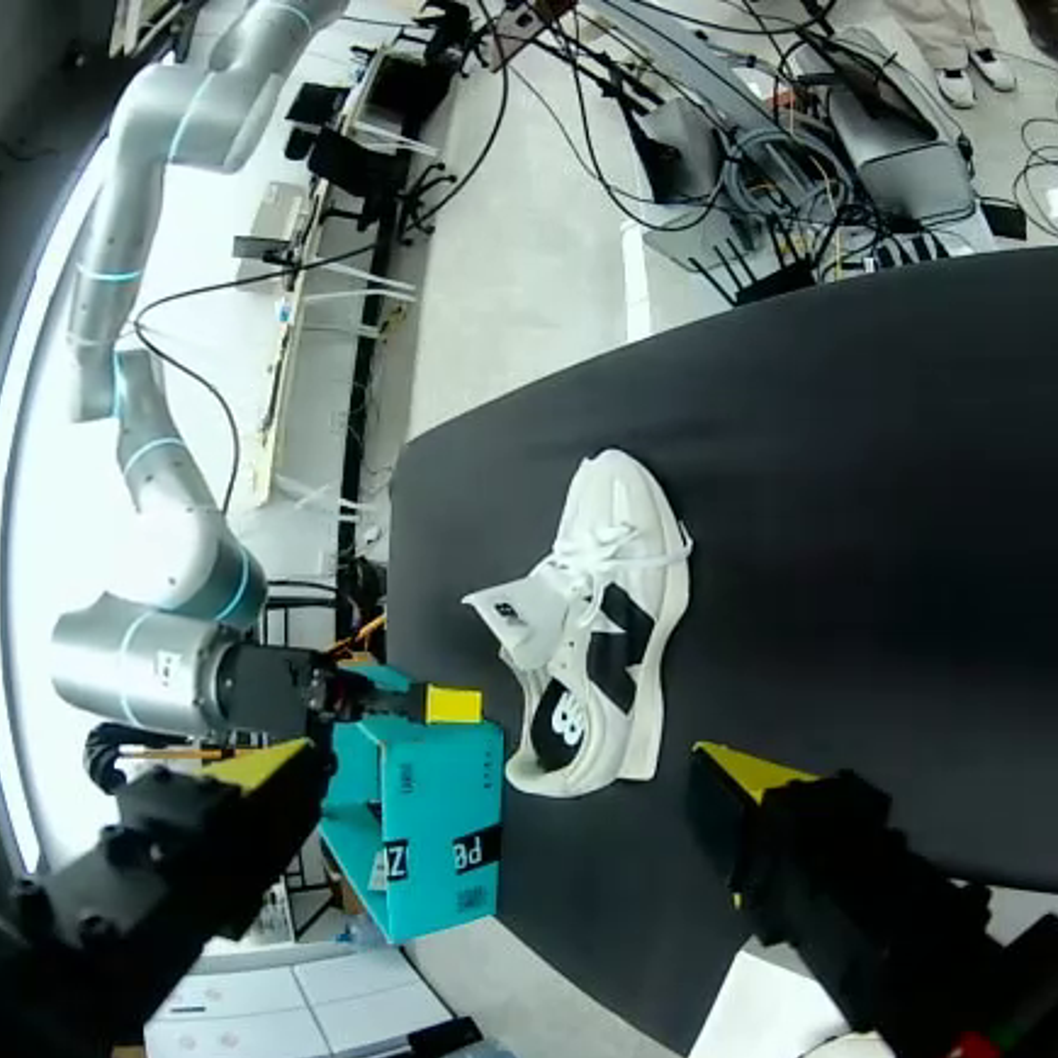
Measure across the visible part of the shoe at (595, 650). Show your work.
True size ≈ 22.7 cm
Opposite edges: (562, 514), (627, 776)
Apparent size = √((627 − 562)² + (776 − 514)²) = 270 px
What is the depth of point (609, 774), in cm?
37.6
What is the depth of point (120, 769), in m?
1.942
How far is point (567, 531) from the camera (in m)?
0.409
